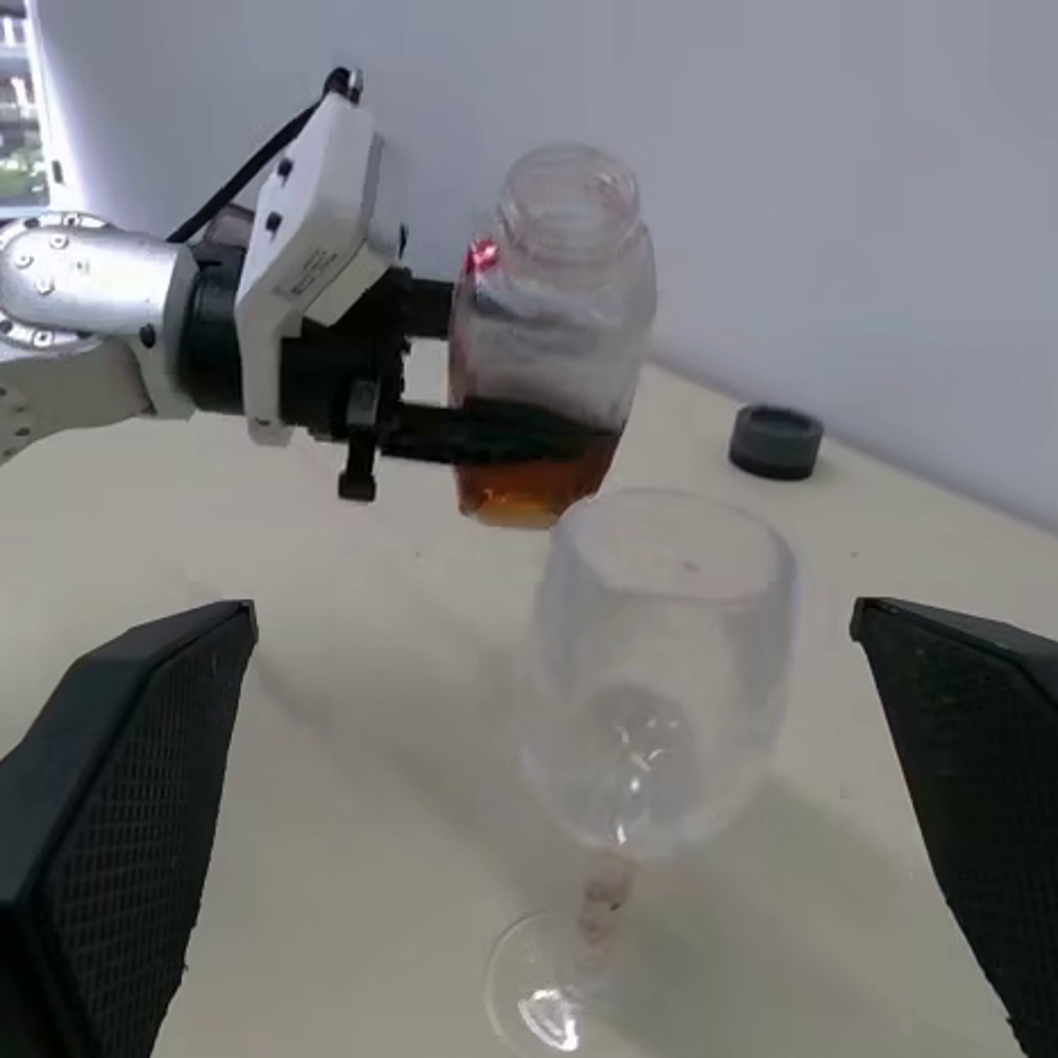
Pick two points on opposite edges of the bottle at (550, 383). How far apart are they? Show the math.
True size ≈ 12.1 cm
Edge pixels: (543, 526), (562, 143)
Size in the image = √((562 − 543)² + (526 − 143)²) = 383 px
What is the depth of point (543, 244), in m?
0.24
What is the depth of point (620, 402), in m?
0.28
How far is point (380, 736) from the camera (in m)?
0.38
